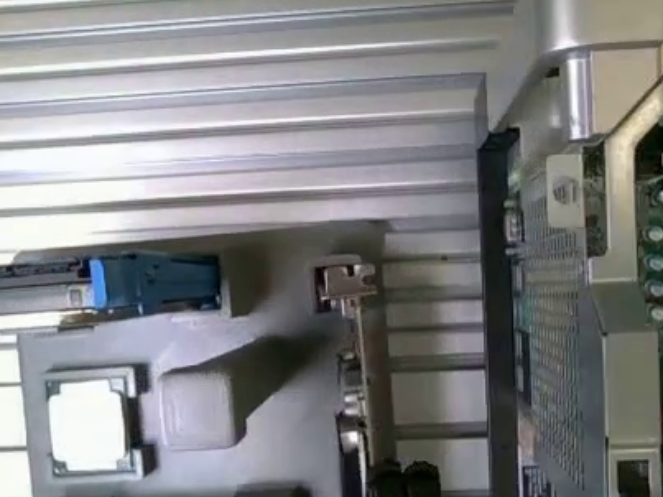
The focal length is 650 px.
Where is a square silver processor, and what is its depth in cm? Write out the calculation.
Position in the image: (89, 430)
Opposite edges: (91, 371), (98, 477)
Apparent size = √((98 - 91)² + (477 - 371)²) = 106 px
True size ≈ 6.1 cm
Depth = focal length × true size / apparent size = 650 × 6.1 / 106 = 37.4 cm
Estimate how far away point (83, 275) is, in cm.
22.2
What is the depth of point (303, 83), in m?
0.370
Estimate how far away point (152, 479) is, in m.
0.375
